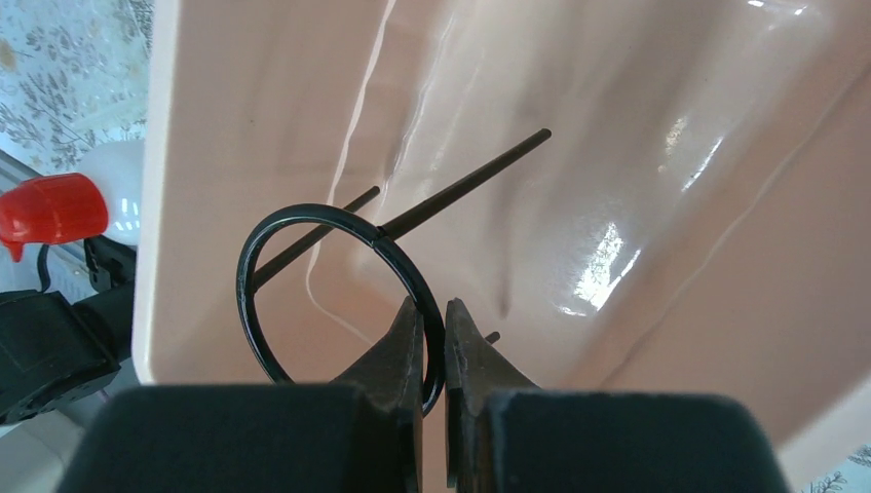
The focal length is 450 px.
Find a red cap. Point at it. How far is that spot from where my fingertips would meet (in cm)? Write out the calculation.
Where the fingertips would meet: pixel (437, 306), depth ≈ 14.9 cm
Red cap: pixel (52, 207), depth ≈ 21.1 cm
Forward = object depth - fingertip depth = 21.1 - 14.9 = 6.2 cm
Right of the fingertips ≈ -18.5 cm
Down from the fingertips ≈ -3.9 cm
Total distance = √(forward² + right² + down²) = √(6.2² + (-18.5)² + (-3.9)²) = 19.9 cm
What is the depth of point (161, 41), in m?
0.135
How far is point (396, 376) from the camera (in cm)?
8.0
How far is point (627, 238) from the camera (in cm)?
24.0
